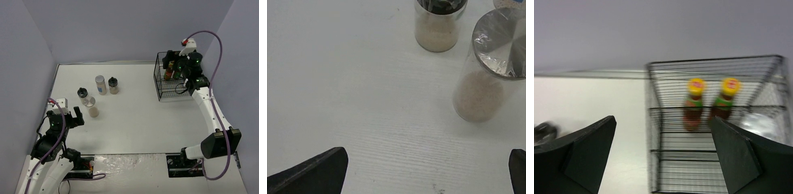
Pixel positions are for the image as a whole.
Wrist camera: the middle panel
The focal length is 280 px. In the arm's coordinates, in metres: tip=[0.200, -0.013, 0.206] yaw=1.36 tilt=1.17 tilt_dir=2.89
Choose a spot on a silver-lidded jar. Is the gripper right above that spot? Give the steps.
Silver-lidded jar: at (497, 65)
Where the gripper would land: (420, 180)
Gap right in the picture ≈ 0.058 m
Gap up in the picture ≈ 0.080 m
Picture right, in the arm's axes = (cos(yaw), sin(yaw)) = (cos(1.36), sin(1.36)) = (0.209, 0.978)
Picture up, in the arm's axes = (-sin(yaw), cos(yaw)) = (-0.978, 0.209)
Move = gap right × picture right + gap up × picture up = 0.058 × (0.209, 0.978) + 0.080 × (-0.978, 0.209) = (-0.066, 0.073) m
Target = tip + move = (0.200, -0.013) + (-0.066, 0.073) = (0.134, 0.060) m
Length of the move = √((-0.066)² + 0.073²) = 0.098 m
Lined up (within 0.02 m)? 0.098 ≥ 0.02, so no
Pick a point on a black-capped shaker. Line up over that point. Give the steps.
Black-capped shaker: at (441, 2)
Where the gripper would land: (420, 180)
Gap right in the picture ≈ 0.017 m
Gap up in the picture ≈ 0.178 m
Picture right, in the arm's axes = (cos(yaw), sin(yaw)) = (cos(1.36), sin(1.36)) = (0.209, 0.978)
Picture up, in the arm's axes = (-sin(yaw), cos(yaw)) = (-0.978, 0.209)
Move = gap right × picture right + gap up × picture up = 0.017 × (0.209, 0.978) + 0.178 × (-0.978, 0.209) = (-0.171, 0.054) m
Target = tip + move = (0.200, -0.013) + (-0.171, 0.054) = (0.029, 0.041) m
Length of the move = √((-0.171)² + 0.054²) = 0.179 m
Lined up already (within 0.02 m)? 0.179 ≥ 0.02, so no
